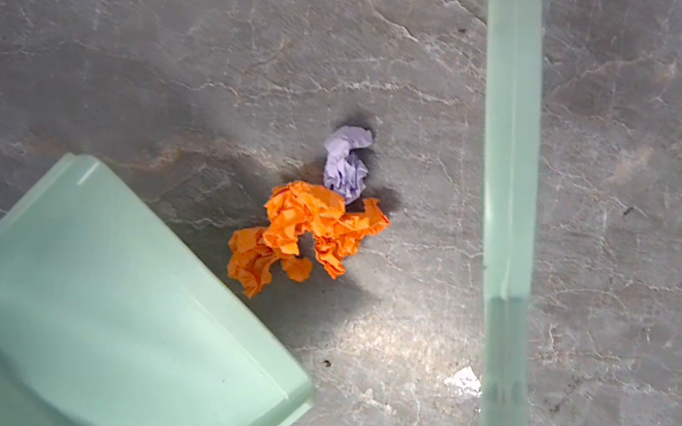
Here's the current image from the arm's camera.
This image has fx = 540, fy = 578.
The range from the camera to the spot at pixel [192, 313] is 30.0 cm.
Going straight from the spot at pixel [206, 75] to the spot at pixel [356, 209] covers 9.7 cm.
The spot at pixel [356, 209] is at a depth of 29.1 cm.
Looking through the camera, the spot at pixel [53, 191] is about 28.9 cm away.
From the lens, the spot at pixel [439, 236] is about 28.2 cm away.
